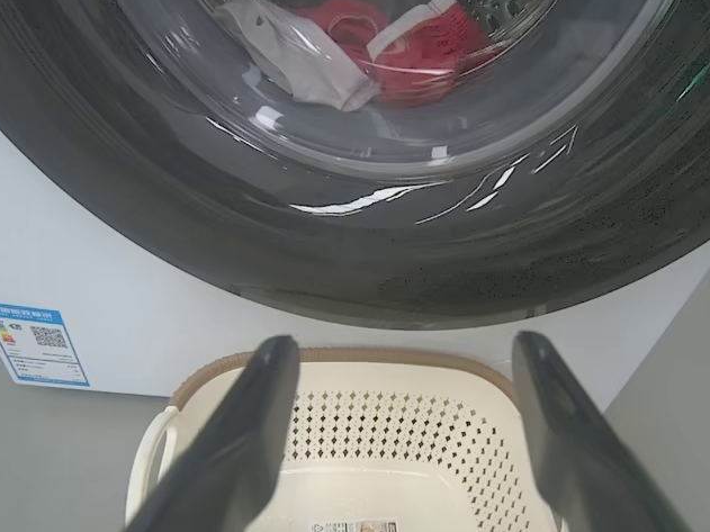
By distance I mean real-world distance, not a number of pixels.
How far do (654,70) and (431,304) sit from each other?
20.8cm

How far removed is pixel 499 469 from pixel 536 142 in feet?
0.991

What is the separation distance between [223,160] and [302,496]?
1.133ft

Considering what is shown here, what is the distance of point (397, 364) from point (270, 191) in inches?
8.30

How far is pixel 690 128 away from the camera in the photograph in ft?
1.012

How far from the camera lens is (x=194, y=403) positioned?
451 mm

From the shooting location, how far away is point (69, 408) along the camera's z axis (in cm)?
60.1

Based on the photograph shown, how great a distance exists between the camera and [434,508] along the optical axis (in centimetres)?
53.6

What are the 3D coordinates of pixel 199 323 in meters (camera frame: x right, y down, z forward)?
(-0.137, 0.053, 0.503)

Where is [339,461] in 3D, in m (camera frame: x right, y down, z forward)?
(-0.015, 0.206, 0.562)

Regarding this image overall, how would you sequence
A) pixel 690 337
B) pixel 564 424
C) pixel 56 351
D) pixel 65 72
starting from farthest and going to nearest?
pixel 690 337
pixel 56 351
pixel 65 72
pixel 564 424

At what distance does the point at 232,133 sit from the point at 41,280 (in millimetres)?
232

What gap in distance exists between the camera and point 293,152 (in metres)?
0.393

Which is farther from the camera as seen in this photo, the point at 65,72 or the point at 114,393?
the point at 114,393

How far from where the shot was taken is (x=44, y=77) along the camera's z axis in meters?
0.328

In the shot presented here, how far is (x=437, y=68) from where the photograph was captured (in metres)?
0.416

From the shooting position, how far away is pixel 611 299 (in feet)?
1.494

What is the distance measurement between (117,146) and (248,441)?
0.315 metres

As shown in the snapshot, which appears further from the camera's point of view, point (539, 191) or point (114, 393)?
point (114, 393)

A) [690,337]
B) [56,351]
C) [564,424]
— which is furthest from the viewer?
[690,337]

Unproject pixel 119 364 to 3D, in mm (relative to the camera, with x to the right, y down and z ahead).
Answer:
(-228, 99, 550)

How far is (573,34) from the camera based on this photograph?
0.346 metres

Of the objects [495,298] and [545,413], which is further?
[495,298]
